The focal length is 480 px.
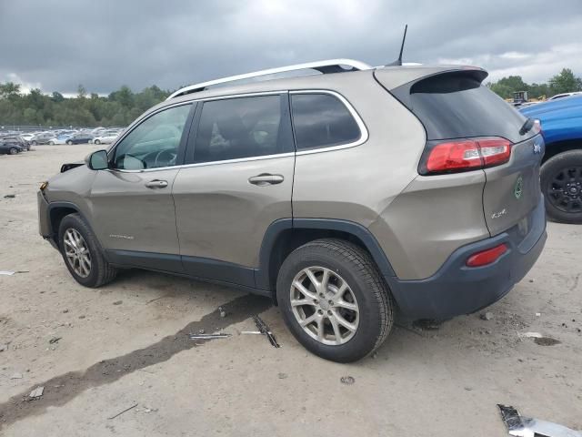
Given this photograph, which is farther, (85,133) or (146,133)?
(85,133)

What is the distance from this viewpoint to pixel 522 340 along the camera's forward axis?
327 centimetres

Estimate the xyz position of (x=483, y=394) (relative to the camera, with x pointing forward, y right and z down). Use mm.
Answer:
(2707, 1076, 985)

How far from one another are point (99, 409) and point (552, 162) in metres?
5.39

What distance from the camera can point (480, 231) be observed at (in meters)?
2.58

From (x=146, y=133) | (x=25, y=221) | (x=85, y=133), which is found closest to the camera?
(x=146, y=133)

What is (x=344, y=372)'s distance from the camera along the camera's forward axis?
3002 millimetres

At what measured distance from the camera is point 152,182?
151 inches

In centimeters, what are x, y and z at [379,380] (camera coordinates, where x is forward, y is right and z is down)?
(292, 53, 97)

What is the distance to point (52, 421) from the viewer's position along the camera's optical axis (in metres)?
2.71

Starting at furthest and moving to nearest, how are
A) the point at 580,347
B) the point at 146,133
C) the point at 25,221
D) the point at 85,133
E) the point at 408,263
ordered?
the point at 85,133, the point at 25,221, the point at 146,133, the point at 580,347, the point at 408,263

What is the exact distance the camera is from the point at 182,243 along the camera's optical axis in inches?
148

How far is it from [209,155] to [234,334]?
1343mm

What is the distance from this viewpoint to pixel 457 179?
2.52m

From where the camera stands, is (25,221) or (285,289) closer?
(285,289)

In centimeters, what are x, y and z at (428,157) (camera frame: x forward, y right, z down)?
(257, 73, -33)

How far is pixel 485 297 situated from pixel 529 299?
148 cm

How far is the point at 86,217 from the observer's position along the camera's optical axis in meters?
4.49

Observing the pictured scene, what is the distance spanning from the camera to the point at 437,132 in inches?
103

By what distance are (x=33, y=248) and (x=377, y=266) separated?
5.35m

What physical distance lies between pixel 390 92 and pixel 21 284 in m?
4.26

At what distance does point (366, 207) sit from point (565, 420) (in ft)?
4.82
